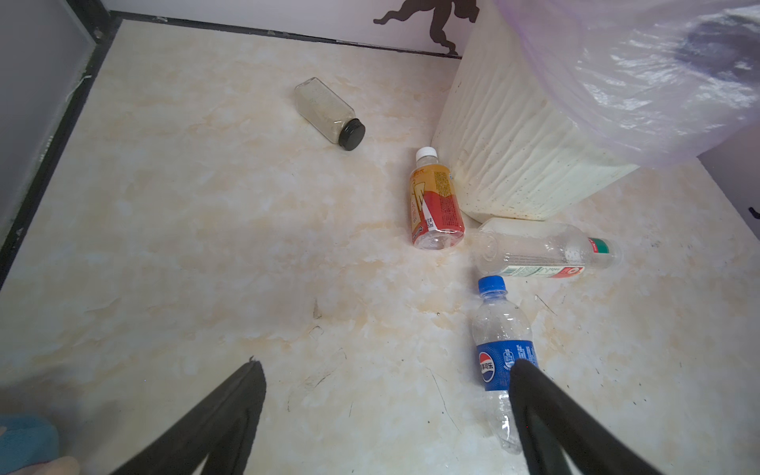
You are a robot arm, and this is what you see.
- gripper advance to level with the bottle @ 320,106: 334 millimeters
- end effector aim correction toward the bottle @ 320,106: left 85 millimeters, up 64 millimeters
- the blue label side relative to gripper (left/right): right
- approach-axis distance from the fingertips to the blue label: 120 millimeters
